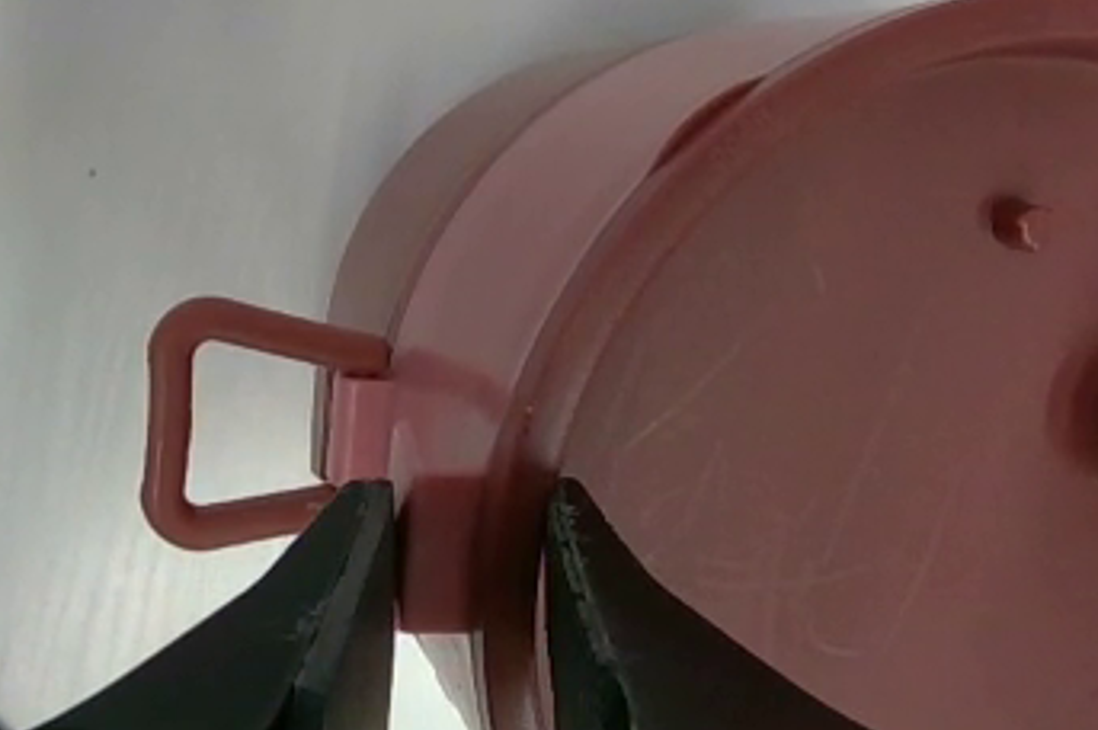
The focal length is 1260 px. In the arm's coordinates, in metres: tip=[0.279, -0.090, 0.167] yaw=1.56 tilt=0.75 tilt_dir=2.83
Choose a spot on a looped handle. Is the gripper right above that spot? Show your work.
Looped handle: pixel (206, 318)
Going straight down, the gripper lands at: (463, 511)
Error right in the image ≈ -0.027 m
Error up in the image ≈ 0.019 m
Image right, in the arm's axes = (cos(yaw), sin(yaw)) = (cos(1.56), sin(1.56)) = (0.011, 1.000)
Image up, in the arm's axes = (-sin(yaw), cos(yaw)) = (-1.000, 0.011)
Move = error right × image right + error up × image up = -0.027 × (0.011, 1.000) + 0.019 × (-1.000, 0.011) = (-0.019, -0.027) m
Target = tip + move = (0.279, -0.090) + (-0.019, -0.027) = (0.260, -0.117) m
Length of the move = √((-0.019)² + (-0.027)²) = 0.033 m
Lined up (within 0.02 m)? 0.033 ≥ 0.02, so no
